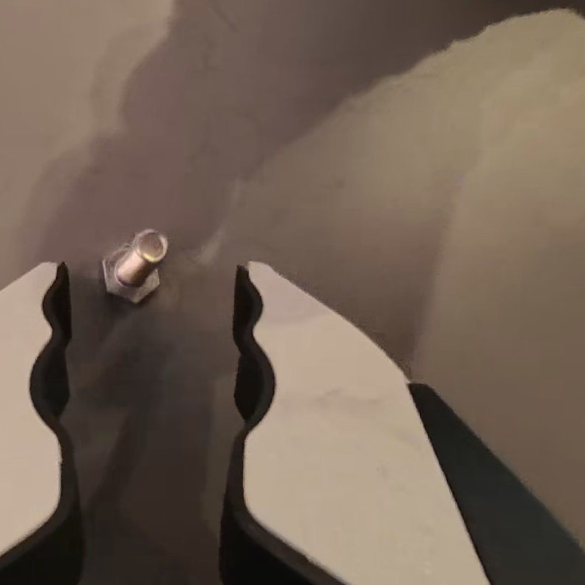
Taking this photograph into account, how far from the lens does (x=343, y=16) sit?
19.8cm

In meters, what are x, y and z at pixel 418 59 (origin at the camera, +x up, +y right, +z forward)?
(0.074, 0.036, 0.207)

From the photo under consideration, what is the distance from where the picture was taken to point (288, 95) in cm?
18.3

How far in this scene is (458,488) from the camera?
0.266 ft

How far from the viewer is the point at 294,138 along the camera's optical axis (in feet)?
0.593

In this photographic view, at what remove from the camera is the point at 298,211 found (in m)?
0.176

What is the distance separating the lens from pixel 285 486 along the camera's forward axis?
2.99 inches

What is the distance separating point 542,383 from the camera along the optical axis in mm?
199

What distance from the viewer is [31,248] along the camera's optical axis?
14.0 centimetres

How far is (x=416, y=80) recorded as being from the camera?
205 mm
